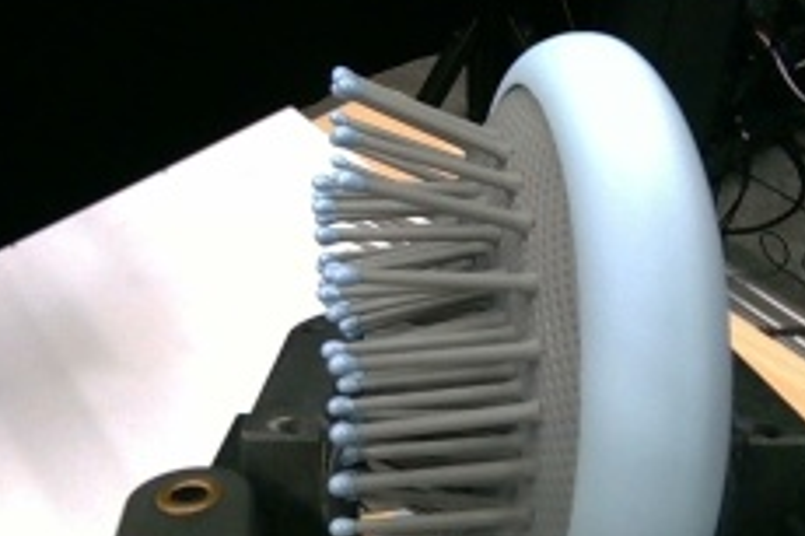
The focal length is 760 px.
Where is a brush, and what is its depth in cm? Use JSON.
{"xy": [519, 264], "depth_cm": 8.4}
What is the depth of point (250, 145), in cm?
62.1
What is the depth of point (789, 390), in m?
0.465
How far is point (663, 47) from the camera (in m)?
1.362
